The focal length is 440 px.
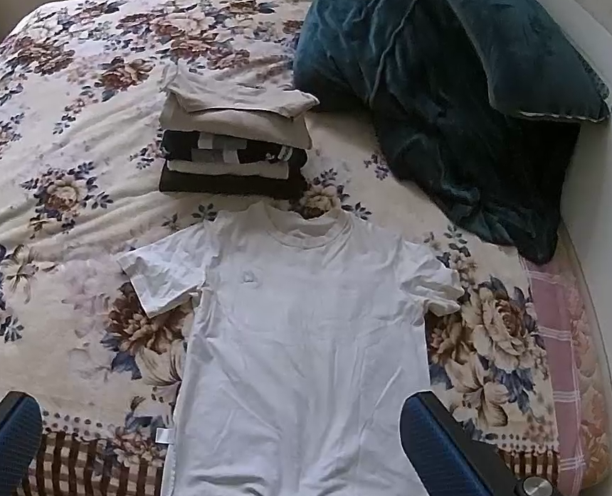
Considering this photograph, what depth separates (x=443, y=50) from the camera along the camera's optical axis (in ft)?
3.361

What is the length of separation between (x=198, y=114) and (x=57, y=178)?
1.257 ft

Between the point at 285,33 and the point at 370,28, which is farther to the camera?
the point at 285,33

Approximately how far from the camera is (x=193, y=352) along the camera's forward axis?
2.322 ft

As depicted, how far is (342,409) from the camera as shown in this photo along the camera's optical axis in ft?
2.303

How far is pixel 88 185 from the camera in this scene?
89.3 cm

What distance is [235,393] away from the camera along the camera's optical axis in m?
0.683

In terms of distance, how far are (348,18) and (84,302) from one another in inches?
39.98

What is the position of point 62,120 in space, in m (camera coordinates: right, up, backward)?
(-0.641, 0.357, -1.006)

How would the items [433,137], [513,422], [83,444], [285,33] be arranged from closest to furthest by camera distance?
[83,444]
[513,422]
[433,137]
[285,33]

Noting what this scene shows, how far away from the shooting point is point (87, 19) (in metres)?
1.344

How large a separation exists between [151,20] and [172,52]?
0.268 meters

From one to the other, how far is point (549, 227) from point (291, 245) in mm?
698

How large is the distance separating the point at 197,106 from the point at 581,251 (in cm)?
104.2

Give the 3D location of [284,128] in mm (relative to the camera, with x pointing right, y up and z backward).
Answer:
(-38, 240, -853)

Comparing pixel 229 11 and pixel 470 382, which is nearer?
pixel 470 382

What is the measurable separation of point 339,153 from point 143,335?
0.626 m

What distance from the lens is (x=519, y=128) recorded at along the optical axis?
1007mm

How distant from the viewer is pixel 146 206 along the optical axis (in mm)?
885

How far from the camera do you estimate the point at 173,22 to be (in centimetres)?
135.0

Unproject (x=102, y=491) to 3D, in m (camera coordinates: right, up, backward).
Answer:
(-0.303, -0.386, -0.550)

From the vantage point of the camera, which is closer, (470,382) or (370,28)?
(470,382)

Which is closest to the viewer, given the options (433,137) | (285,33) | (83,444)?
(83,444)
